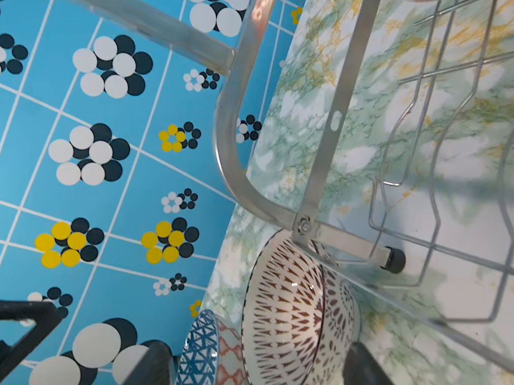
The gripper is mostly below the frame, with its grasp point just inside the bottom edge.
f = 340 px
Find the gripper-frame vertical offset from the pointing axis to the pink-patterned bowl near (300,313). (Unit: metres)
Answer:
The gripper should go 0.144 metres down.
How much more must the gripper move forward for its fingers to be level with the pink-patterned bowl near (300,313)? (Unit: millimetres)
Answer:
146 millimetres.
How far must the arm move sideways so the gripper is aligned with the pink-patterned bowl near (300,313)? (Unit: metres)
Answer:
Should be 0.044 metres right.
